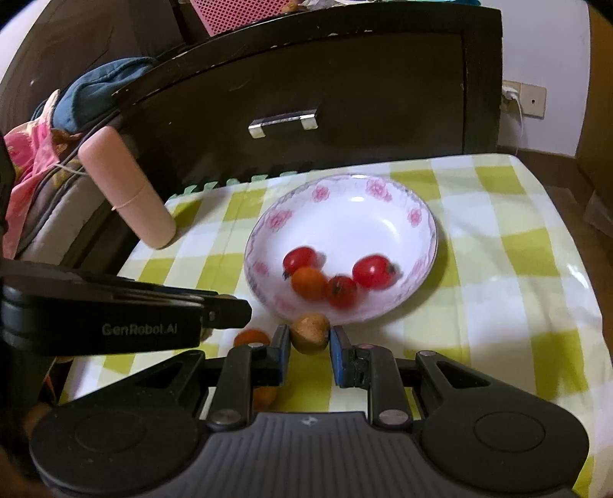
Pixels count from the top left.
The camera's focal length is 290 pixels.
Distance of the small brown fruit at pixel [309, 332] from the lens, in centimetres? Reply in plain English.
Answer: The camera is separated from the small brown fruit at pixel [309, 332] by 13.5 cm.
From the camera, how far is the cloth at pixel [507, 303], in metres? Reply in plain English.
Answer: The cloth at pixel [507, 303] appears at a camera distance of 0.201 m.
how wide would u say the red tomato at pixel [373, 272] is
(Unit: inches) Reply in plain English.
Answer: The true width of the red tomato at pixel [373, 272] is 1.2 in.
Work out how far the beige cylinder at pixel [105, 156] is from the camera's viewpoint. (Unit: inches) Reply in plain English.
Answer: From the viewpoint of this photo, the beige cylinder at pixel [105, 156] is 9.9 in away.
